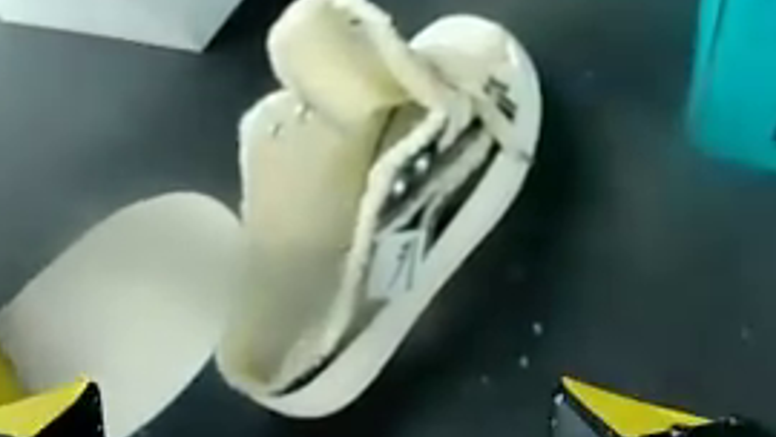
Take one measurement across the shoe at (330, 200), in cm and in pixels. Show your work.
Real span ≈ 13.0 cm
Opposite edges: (242, 173), (475, 245)
Span in pixels = √((475 - 242)² + (245 - 173)²) = 244 px
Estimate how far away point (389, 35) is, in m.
0.246
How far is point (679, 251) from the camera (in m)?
0.291
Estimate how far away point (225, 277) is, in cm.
25.8
